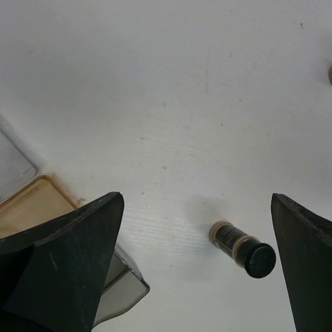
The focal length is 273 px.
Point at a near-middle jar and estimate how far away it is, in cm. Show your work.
Position in the image: (243, 249)
Edges: (233, 259), (252, 237)
Apparent span = sqrt((252 - 233)**2 + (259 - 237)**2) = 29 px
Actual span ~ 3.5 cm
Depth = focal length * actual span / apparent span = 273 * 3.5 / 29 = 32.9 cm
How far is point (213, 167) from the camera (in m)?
0.387
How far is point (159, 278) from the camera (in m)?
0.369
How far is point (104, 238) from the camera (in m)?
0.124
